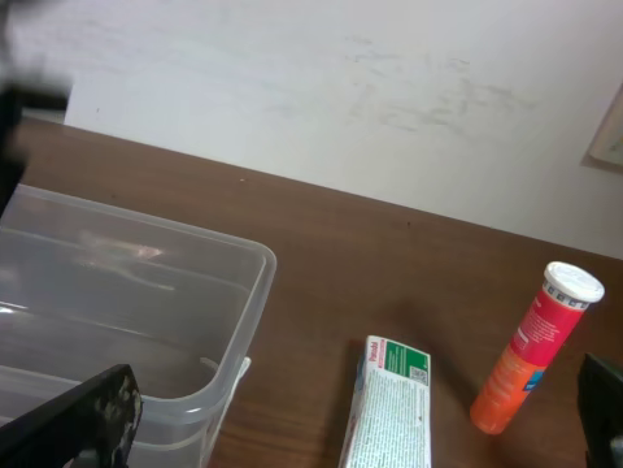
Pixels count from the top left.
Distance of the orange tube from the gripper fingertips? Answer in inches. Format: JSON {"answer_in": 8.5}
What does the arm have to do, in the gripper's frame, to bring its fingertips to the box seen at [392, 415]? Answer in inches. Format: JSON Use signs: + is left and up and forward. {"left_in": -1.2, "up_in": -5.6, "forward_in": 4.8}
